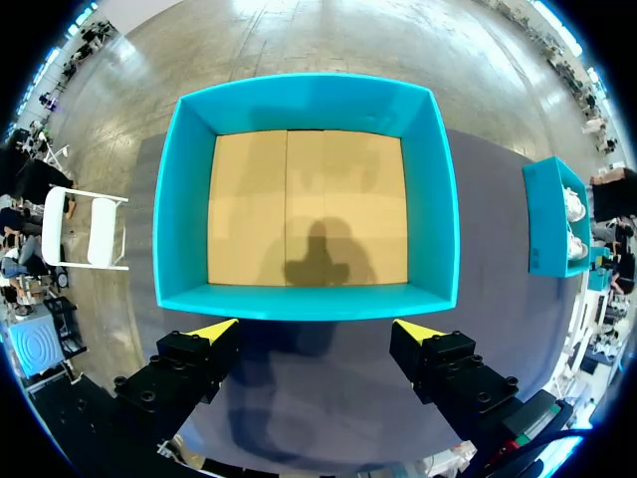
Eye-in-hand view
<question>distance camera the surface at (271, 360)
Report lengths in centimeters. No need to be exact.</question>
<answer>around 34 centimeters</answer>
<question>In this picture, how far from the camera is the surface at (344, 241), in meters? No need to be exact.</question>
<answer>around 0.34 meters</answer>
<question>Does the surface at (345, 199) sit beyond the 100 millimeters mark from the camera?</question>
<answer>yes</answer>
